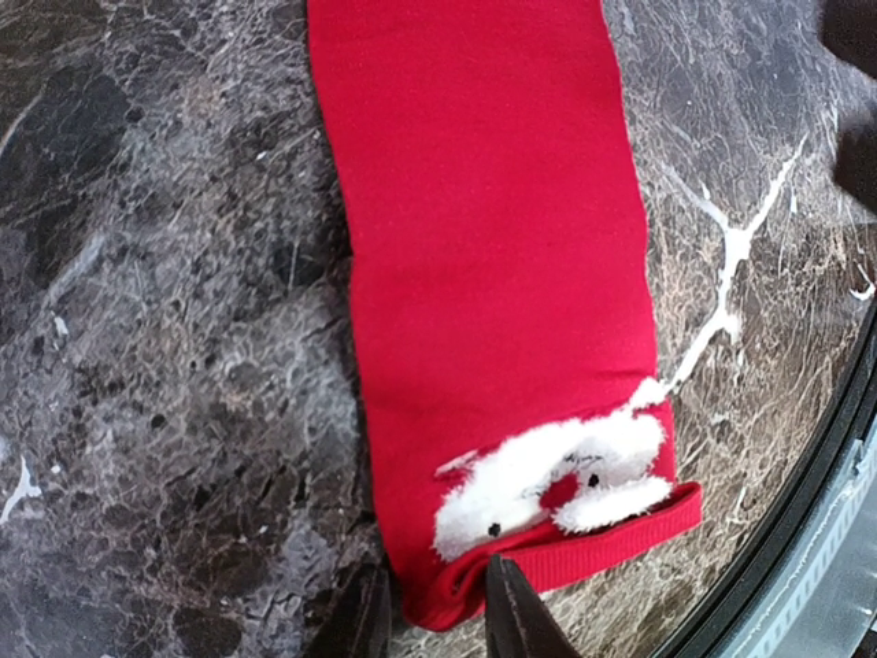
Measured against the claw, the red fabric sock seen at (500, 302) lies right.
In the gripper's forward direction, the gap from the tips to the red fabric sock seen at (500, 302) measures 2.8 cm.
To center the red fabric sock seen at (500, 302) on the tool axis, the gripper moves 1.3 cm right and 5.1 cm up.
